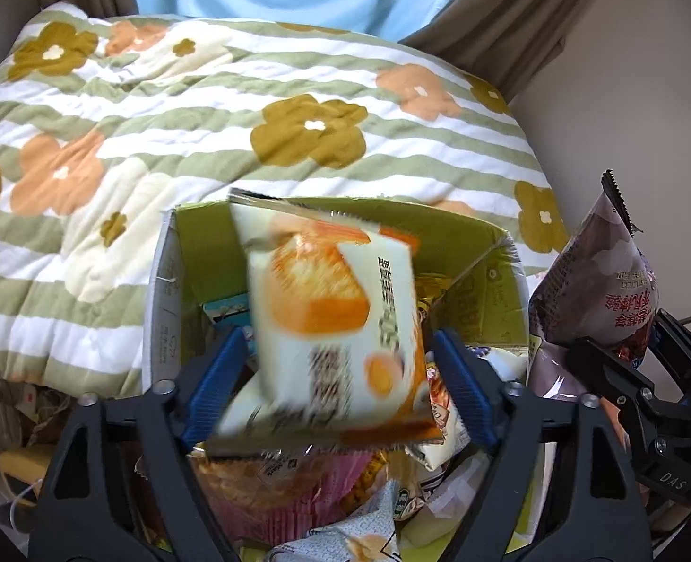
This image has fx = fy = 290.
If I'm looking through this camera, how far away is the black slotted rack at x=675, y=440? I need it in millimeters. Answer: No black slotted rack in this image
What's the range from the camera to the point at x=367, y=151? I need it in millimeters. Answer: 603
Find an open cardboard box and give the pixel. Answer: x=166, y=294
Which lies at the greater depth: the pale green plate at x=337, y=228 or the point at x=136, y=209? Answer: Not in this picture
